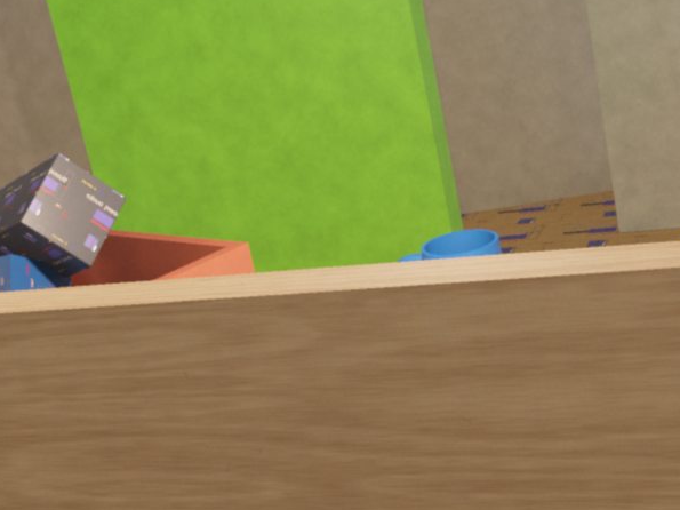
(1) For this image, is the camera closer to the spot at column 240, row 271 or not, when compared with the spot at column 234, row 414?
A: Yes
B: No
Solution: B
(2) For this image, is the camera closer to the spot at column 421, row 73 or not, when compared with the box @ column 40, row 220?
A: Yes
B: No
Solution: B
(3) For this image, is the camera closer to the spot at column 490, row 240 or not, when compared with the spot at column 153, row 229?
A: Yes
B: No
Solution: A
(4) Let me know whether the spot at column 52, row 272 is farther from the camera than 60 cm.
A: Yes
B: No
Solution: A
